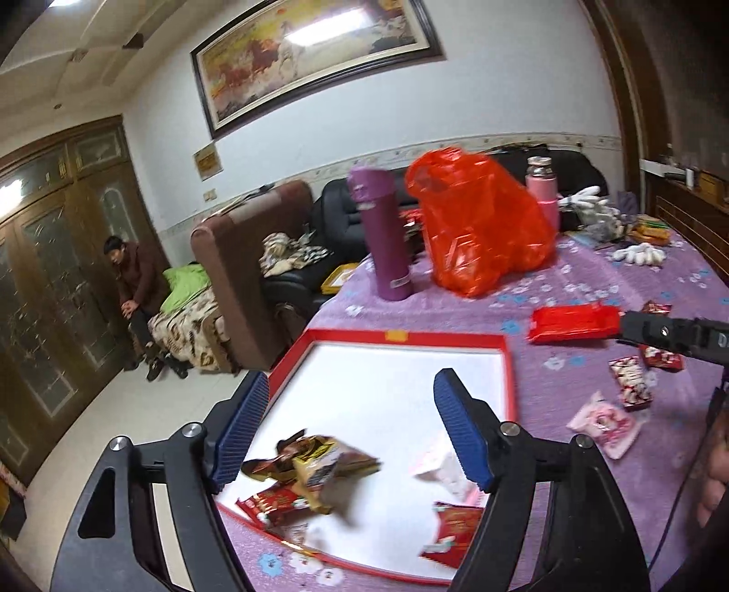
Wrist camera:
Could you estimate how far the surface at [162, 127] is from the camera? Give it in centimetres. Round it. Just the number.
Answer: 195
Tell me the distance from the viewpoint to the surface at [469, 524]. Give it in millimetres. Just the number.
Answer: 126
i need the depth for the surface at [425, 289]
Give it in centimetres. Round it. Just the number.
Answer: 46
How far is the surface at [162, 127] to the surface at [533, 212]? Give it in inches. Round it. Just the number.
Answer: 123
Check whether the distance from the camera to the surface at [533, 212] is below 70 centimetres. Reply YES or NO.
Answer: YES.
